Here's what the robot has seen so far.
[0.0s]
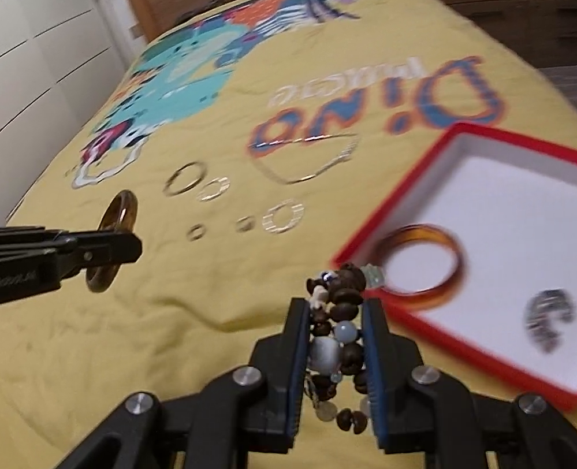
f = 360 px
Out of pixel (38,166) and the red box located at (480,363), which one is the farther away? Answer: Pixel (38,166) is more distant.
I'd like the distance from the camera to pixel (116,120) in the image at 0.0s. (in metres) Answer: Close to 0.963 m.
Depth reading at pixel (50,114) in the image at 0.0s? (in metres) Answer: Estimated at 1.405 m.
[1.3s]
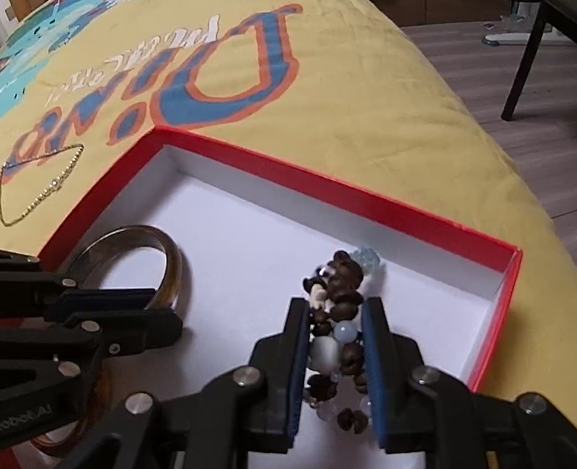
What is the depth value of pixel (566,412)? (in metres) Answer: Looks like 0.095 m.
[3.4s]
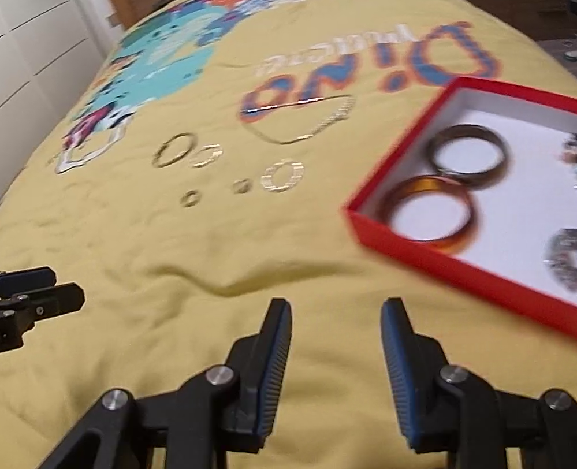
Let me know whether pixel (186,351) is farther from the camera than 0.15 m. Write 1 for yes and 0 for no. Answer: 1
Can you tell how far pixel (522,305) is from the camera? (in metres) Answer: Its depth is about 0.169 m.
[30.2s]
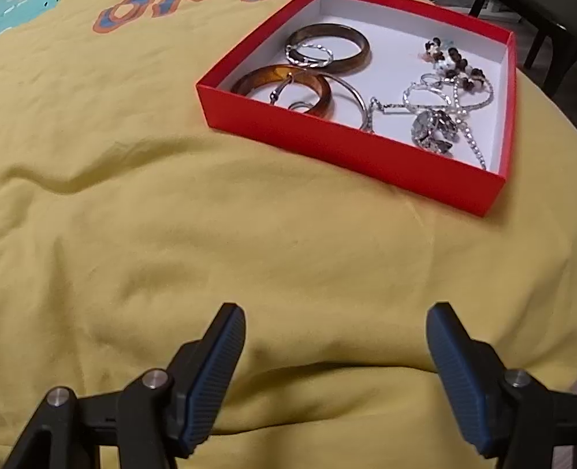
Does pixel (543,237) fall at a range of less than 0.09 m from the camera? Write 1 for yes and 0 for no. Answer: 0
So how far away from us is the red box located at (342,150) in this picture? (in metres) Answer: Somewhere near 0.198 m.
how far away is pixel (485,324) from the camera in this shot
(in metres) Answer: Close to 0.158 m.
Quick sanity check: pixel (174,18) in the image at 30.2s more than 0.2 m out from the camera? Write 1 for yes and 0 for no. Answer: 1
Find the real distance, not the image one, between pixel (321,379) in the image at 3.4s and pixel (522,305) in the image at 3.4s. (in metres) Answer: Just about 0.130 m.
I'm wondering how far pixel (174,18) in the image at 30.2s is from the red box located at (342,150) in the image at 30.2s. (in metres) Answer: It's about 0.298 m.
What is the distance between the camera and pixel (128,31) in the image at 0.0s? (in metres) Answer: I'd estimate 1.817 m.
